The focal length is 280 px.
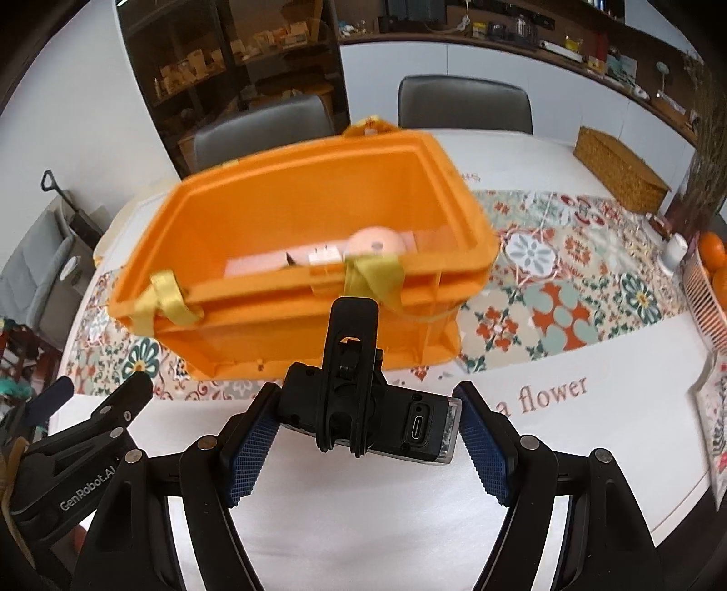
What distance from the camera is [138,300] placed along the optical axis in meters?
0.15

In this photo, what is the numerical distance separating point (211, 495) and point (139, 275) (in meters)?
0.23

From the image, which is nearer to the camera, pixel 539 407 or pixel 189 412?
pixel 539 407

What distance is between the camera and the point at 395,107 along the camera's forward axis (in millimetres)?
861

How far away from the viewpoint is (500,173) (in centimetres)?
44.1

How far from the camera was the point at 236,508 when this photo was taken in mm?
199

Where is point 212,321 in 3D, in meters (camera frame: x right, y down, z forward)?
(-0.106, 0.006, 0.170)

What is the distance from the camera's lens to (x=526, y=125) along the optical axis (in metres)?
0.55

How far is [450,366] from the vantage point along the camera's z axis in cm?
26.1

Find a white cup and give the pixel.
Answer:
[675,248]

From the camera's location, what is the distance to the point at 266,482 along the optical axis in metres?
0.21

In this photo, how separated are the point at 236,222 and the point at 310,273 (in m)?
0.22

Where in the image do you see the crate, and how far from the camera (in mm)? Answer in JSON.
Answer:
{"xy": [296, 332], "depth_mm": 214}

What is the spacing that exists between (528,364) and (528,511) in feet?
0.79

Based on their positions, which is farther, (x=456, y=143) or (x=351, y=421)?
(x=456, y=143)

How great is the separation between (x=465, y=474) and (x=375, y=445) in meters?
0.17

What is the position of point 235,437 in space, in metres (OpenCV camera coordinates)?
(-0.041, 0.039, 0.075)

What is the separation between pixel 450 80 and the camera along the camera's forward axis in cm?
50.4

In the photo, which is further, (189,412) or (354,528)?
(189,412)
